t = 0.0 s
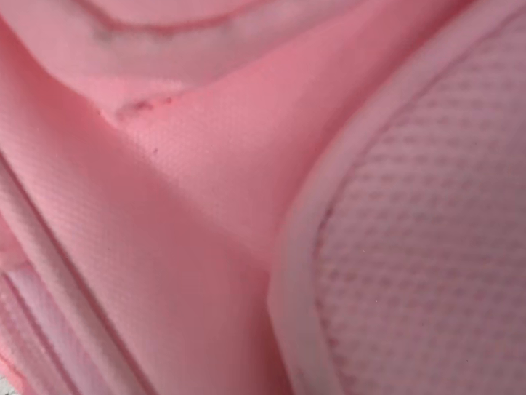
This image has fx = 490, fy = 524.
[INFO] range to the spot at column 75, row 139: 7.7 cm
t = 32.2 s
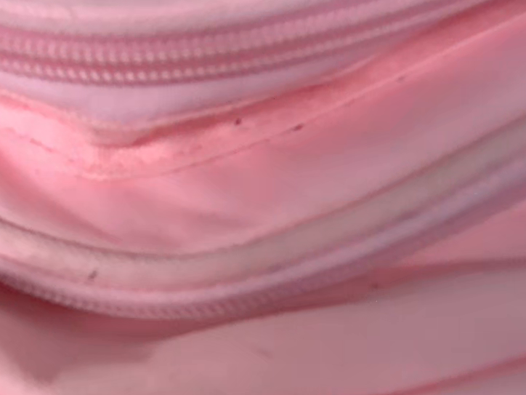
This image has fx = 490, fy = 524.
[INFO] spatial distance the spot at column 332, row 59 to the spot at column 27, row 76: 5.0 cm
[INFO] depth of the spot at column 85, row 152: 8.2 cm
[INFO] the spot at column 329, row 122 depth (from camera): 8.9 cm
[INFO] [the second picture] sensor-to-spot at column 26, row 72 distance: 7.9 cm
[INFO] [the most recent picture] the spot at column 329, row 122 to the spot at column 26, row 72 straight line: 5.1 cm
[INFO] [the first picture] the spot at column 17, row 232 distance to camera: 7.4 cm
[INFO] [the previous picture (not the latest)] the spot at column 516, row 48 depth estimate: 7.6 cm
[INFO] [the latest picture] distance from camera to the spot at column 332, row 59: 8.7 cm
